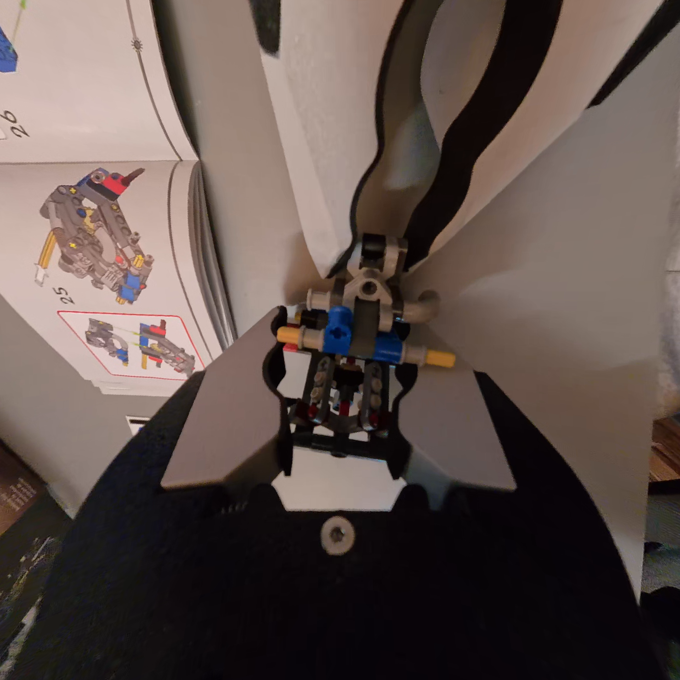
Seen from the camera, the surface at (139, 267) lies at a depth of 131 mm.
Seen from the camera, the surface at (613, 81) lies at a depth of 62 mm.
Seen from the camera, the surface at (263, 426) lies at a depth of 74 mm.
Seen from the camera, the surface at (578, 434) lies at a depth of 184 mm.
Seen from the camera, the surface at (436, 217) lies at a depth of 89 mm.
